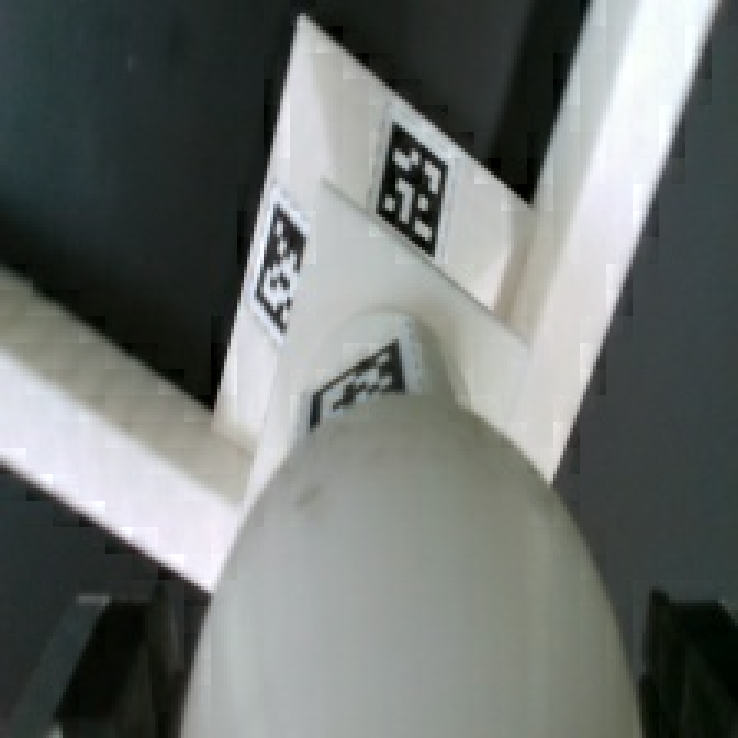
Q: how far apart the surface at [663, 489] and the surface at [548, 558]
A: 0.177 meters.
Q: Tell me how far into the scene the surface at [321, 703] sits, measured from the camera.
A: 0.053 meters.
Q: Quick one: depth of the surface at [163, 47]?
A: 0.168 meters.
